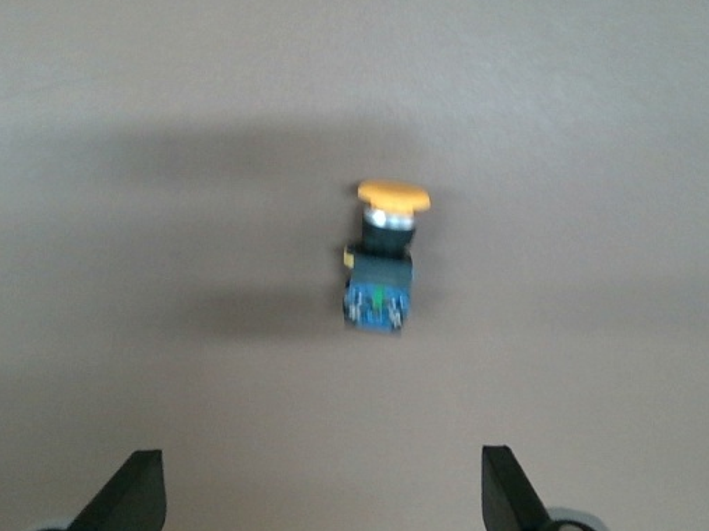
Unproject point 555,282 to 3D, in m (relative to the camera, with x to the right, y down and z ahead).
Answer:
(0.118, 0.010, 0.317)

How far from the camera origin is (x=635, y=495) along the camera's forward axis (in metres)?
0.35

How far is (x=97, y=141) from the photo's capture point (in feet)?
0.99

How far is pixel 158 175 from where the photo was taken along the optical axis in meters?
0.30

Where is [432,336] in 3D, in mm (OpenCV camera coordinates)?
(47, 42, 327)

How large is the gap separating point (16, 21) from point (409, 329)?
27.5 cm

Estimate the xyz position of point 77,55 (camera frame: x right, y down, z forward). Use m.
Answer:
(-0.150, -0.114, 0.290)

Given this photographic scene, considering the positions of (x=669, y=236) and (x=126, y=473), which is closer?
(x=126, y=473)

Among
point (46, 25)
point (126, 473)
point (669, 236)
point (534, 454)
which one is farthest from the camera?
point (534, 454)

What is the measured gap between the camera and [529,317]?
32.3 centimetres

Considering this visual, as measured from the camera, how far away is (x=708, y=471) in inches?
13.64

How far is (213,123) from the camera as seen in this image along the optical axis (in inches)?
11.73

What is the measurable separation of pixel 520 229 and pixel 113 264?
238 mm

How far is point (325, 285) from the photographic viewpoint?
1.050 feet

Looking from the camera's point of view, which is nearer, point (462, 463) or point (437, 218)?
point (437, 218)

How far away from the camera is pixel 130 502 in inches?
5.06

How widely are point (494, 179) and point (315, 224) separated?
104mm

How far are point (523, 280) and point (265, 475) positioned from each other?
0.677 ft

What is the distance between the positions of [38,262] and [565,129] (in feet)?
1.03

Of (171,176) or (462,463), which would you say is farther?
(462,463)

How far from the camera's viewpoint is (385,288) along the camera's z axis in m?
0.28

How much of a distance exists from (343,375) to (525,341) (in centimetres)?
11.2

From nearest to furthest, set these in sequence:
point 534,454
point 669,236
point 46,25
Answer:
point 46,25 → point 669,236 → point 534,454
